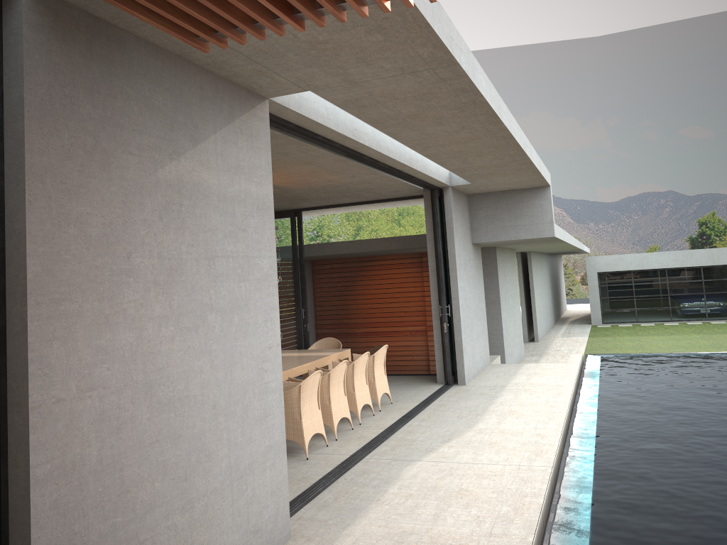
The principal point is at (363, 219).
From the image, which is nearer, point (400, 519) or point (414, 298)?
point (400, 519)

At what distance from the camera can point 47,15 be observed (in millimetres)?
2923

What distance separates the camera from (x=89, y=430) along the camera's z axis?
2926mm

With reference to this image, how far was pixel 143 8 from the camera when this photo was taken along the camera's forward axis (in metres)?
2.83

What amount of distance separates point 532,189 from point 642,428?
5287 mm

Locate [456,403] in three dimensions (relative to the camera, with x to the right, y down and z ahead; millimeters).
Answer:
(1305, 2586, 8834)

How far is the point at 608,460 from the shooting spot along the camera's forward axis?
232 inches

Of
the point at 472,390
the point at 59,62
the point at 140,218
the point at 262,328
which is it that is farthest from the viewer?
the point at 472,390

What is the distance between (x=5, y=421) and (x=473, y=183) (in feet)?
27.8

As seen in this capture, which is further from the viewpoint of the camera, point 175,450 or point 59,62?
point 175,450

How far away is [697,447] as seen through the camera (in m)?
6.11

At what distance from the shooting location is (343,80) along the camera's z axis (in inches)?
178

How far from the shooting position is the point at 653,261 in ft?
81.7

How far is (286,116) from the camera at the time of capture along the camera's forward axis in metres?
5.41

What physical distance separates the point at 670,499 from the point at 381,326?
1082 cm

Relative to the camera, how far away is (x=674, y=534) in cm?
423

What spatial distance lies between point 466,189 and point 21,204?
9015mm

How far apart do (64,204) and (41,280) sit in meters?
0.38

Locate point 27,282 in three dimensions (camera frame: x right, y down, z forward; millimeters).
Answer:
(-1439, 269, 2686)

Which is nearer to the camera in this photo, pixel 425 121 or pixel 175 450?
pixel 175 450

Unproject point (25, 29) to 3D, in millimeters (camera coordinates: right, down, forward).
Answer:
(-1506, -850, 2800)

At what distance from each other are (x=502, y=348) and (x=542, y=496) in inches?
362

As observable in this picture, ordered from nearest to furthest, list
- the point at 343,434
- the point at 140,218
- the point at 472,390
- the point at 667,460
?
the point at 140,218
the point at 667,460
the point at 343,434
the point at 472,390
